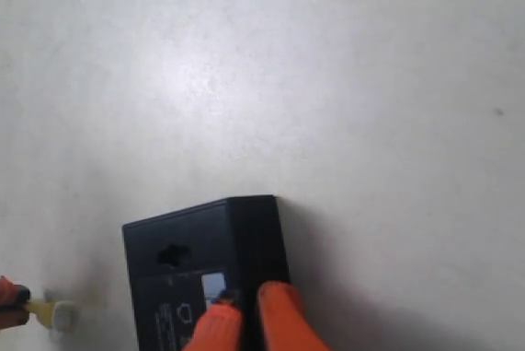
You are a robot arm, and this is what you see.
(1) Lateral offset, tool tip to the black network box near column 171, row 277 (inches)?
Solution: I need to move sideways to line up with the black network box near column 171, row 277, and the move is 0.9 inches to the left.
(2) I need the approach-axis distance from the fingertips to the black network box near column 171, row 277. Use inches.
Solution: The approach depth from the fingertips to the black network box near column 171, row 277 is about 0.6 inches.
